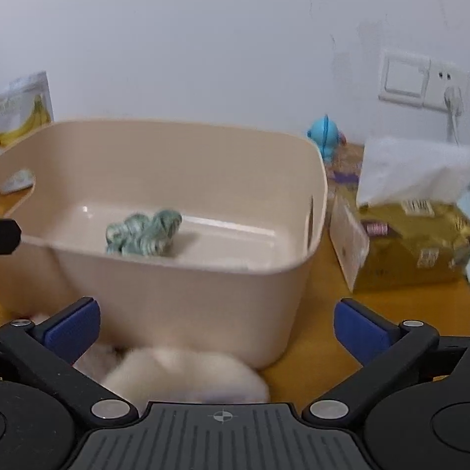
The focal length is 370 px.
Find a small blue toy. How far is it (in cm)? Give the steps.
Location: (323, 132)
Endpoints: (315, 121), (335, 150)
Apparent size = sqrt((335 - 315)^2 + (150 - 121)^2) = 35 px
Actual size: about 5.3 cm
Distance from the camera = focal length * actual size / apparent size = 370 * 5.3 / 35 = 56.0 cm
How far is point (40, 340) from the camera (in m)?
0.09
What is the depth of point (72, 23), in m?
0.56
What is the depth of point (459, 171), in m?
0.29
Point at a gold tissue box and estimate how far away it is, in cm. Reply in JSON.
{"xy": [411, 242], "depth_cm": 29.7}
